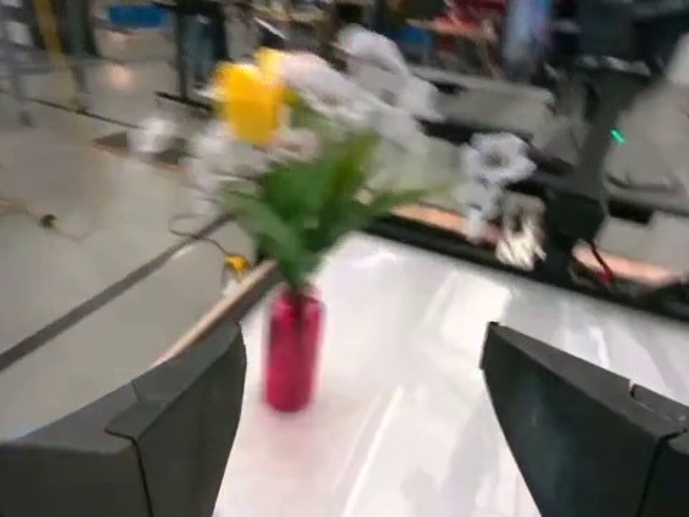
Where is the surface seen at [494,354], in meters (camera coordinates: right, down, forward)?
(0.032, 0.021, 0.102)

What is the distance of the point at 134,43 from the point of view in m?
5.846

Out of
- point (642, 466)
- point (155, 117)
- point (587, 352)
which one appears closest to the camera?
point (642, 466)

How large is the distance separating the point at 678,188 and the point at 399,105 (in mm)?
1018

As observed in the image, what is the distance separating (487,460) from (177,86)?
15.929 feet

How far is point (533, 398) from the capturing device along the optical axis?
0.086 meters

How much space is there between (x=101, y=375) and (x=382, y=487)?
1437 mm

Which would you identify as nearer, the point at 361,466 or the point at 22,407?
the point at 361,466

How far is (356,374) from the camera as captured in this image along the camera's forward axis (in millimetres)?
525

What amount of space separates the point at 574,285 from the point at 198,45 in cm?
449.4

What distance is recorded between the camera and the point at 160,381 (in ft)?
0.244

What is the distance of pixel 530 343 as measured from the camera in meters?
0.095

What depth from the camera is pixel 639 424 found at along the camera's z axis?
63 mm

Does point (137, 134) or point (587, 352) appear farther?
point (137, 134)

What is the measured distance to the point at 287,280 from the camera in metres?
0.394

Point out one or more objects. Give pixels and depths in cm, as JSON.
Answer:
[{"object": "red vase", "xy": [290, 349], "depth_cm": 42.5}]

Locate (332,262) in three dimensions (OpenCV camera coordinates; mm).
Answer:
(-20, 6, 723)

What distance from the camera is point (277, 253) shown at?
360 millimetres
